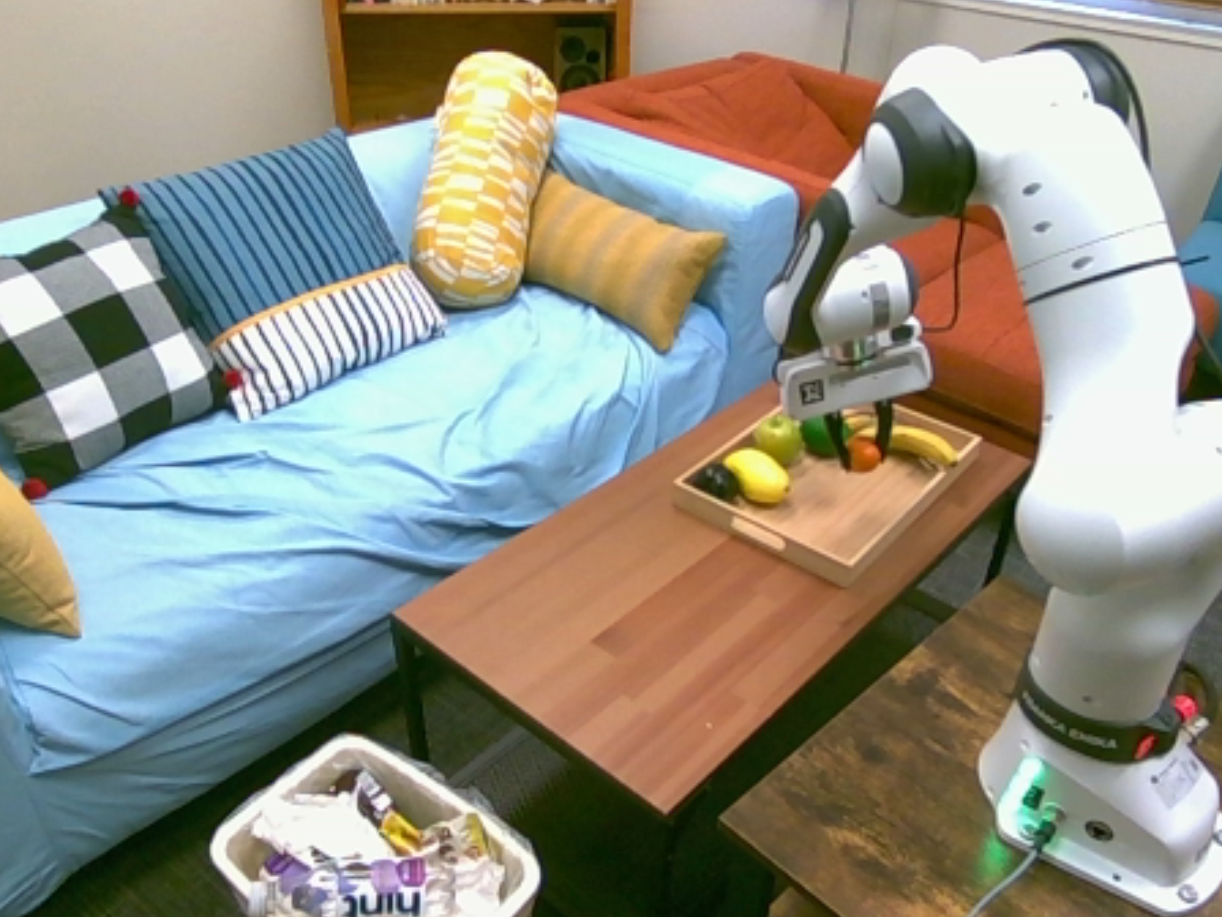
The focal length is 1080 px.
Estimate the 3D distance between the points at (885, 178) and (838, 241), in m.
0.083
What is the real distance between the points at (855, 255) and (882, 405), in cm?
35.9
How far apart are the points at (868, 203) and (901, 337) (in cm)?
33.5
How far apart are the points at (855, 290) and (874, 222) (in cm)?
16.2
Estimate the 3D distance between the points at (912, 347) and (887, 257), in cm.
18.0
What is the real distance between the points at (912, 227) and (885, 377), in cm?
35.6
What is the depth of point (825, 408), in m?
1.420
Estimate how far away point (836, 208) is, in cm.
109.5
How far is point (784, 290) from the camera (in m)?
1.234
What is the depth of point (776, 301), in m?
1.252
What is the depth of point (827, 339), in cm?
124.7
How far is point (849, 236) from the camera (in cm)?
109.4
